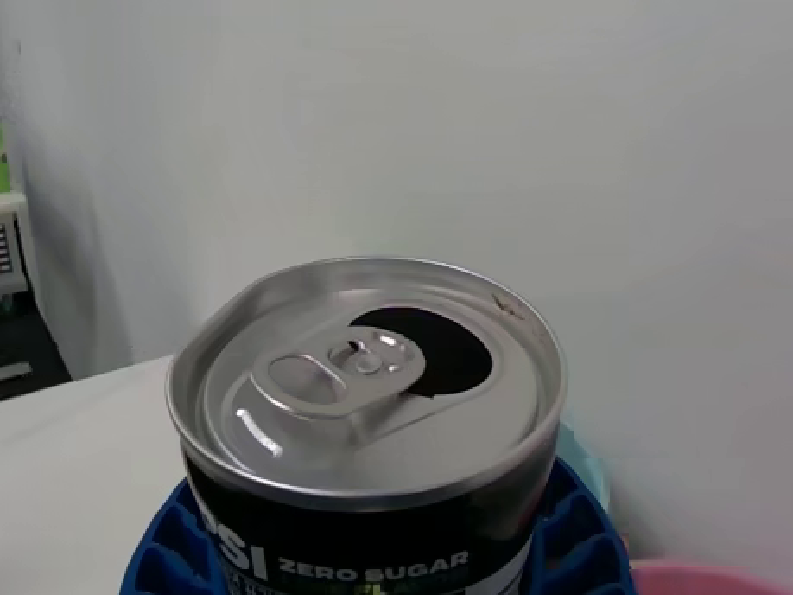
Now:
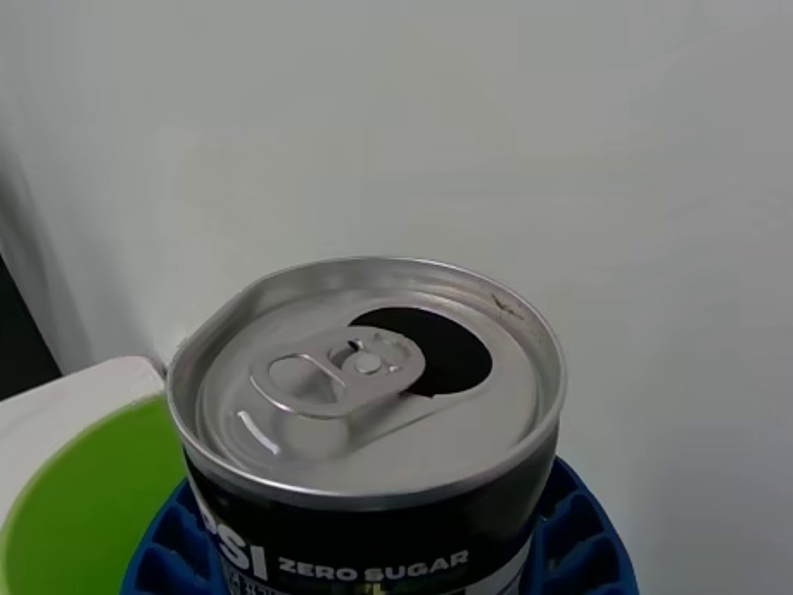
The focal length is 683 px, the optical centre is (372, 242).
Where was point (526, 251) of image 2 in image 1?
[489, 201]
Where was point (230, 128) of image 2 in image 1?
[311, 153]
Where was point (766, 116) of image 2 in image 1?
[583, 120]
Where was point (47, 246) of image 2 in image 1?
[106, 278]
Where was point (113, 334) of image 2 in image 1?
[168, 345]
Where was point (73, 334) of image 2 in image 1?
[117, 360]
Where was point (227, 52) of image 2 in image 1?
[315, 103]
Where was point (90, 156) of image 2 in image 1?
[177, 188]
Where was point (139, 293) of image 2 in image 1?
[205, 297]
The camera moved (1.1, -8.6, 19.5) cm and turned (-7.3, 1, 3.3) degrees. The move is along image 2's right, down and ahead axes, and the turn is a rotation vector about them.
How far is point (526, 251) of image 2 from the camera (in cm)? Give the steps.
Same point in image 1: (489, 201)
Lens distortion: small
Without the rotation = (489, 201) rotated by (7.3, -1, -3.3) degrees = (473, 106)
Disparity in y = 106 - 251 = -145 px
Pixels from centre = 106 - 242 = -136 px
Depth = (focal length * move down - pixels from centre * move ahead) / disparity = (683 * (-8.6) - (-136) * 19.5) / (-145) = (-5873.8 - (-2652)) / (-145) = -3221.8 / (-145) = 22.2 cm
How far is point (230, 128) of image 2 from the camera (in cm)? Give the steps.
Same point in image 1: (311, 153)
Lens distortion: small
Without the rotation = (311, 153) rotated by (7.3, -1, -3.3) degrees = (290, 66)
Disparity in y = 66 - 128 = -62 px
Pixels from centre = 66 - 242 = -176 px
Depth = (focal length * move down - pixels from centre * move ahead) / disparity = (683 * (-8.6) - (-176) * 19.5) / (-62) = (-5873.8 - (-3432)) / (-62) = -2441.8 / (-62) = 39.4 cm
